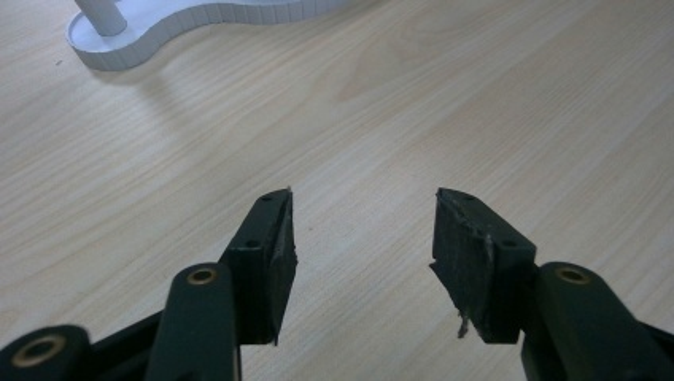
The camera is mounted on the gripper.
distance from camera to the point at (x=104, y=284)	16.2 cm
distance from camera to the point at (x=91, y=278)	16.4 cm
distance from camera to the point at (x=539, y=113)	21.5 cm
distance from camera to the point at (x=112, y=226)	17.7 cm
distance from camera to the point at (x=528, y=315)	7.1 cm
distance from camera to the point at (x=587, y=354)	4.9 cm
